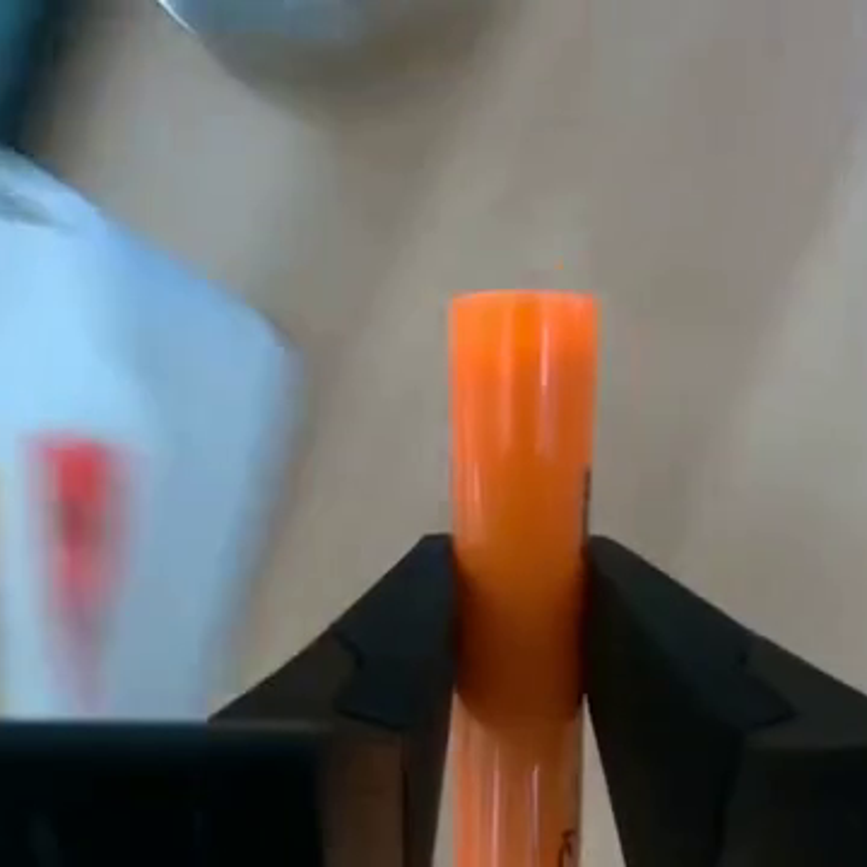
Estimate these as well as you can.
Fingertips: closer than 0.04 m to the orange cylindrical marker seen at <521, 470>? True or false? true
